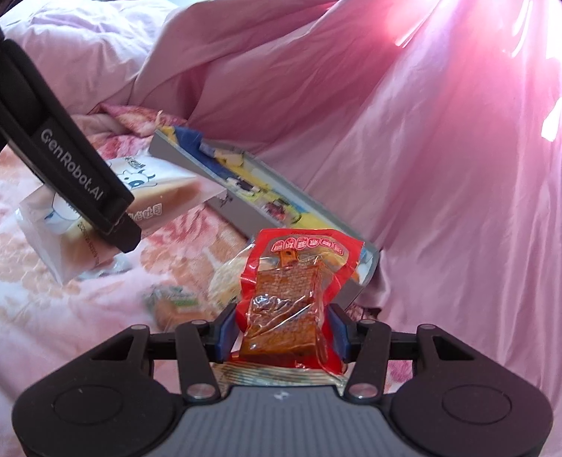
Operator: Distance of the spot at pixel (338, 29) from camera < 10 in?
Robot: no
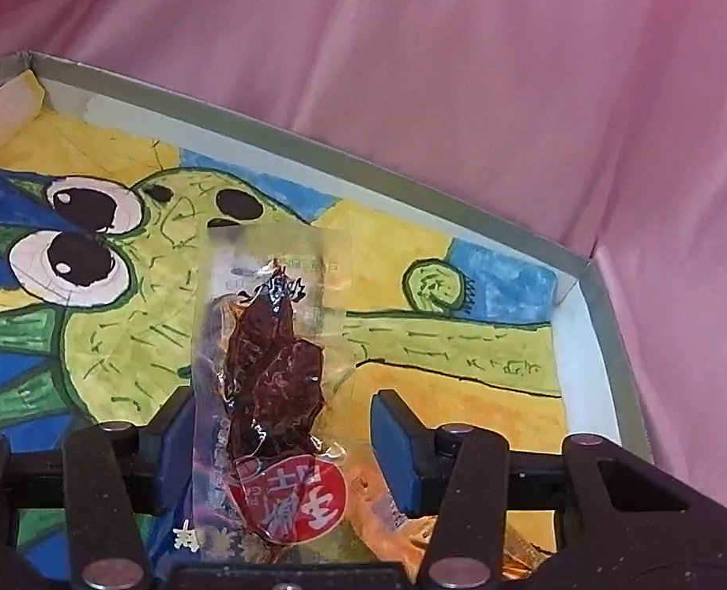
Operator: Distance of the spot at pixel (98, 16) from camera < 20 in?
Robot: yes
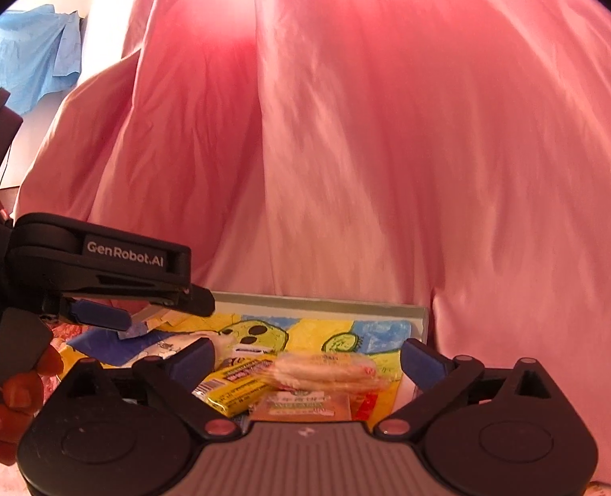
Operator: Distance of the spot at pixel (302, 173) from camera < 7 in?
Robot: no
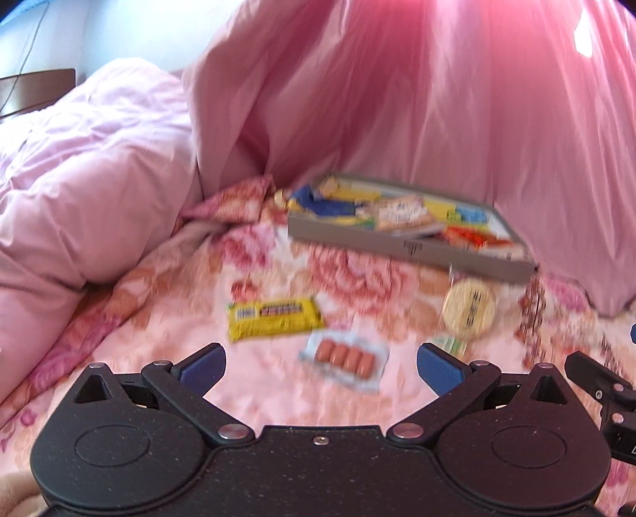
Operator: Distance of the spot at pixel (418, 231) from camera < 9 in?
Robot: no
